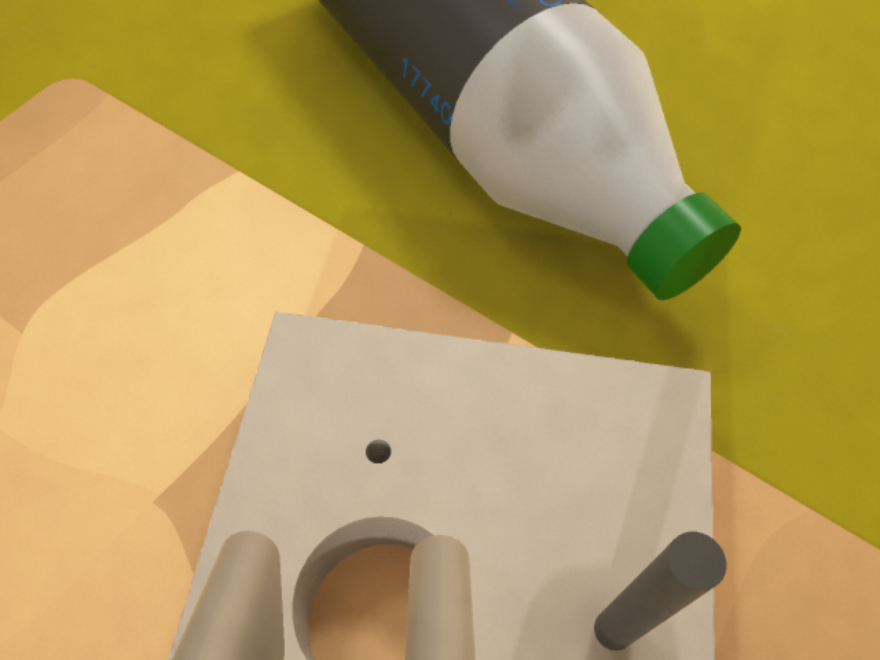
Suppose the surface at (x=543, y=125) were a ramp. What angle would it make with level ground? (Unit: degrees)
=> 49
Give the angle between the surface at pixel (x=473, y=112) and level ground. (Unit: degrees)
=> 64
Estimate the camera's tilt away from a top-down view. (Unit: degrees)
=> 30
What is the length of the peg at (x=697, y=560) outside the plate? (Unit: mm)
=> 66
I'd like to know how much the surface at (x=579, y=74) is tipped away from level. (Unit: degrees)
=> 27
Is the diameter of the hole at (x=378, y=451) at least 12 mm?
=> no
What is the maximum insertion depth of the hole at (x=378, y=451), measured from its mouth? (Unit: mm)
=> 12
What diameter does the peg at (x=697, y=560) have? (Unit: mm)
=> 9
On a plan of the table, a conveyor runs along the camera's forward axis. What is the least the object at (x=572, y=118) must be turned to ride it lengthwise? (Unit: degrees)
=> 33
